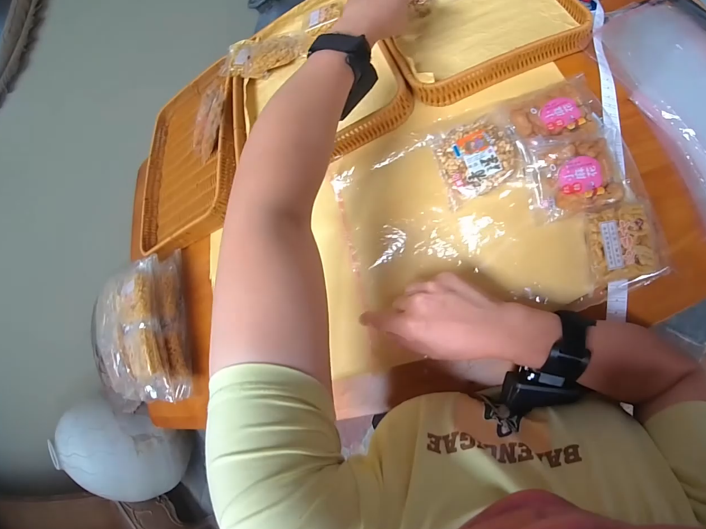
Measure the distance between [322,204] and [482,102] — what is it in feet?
0.72

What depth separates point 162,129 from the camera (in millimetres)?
644

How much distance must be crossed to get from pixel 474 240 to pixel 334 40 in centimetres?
23.4

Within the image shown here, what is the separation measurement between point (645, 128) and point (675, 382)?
266 millimetres

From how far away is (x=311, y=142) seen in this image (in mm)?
238

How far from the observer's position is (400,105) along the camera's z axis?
355 mm

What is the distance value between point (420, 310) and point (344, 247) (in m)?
0.14

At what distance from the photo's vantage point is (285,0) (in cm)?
104.7

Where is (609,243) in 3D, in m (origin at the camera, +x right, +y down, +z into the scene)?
(0.225, -0.015, 0.241)

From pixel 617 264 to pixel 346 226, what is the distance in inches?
11.26

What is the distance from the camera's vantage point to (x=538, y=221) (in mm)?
289

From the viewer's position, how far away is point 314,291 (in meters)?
0.23

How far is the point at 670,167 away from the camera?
222 millimetres

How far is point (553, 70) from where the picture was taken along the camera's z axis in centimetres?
30.1

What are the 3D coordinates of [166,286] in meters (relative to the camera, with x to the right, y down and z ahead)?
(-0.297, 0.039, 0.482)

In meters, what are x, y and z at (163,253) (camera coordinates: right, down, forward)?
(-0.322, -0.011, 0.512)

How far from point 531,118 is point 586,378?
0.862 feet

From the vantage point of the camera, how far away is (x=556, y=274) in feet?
0.92
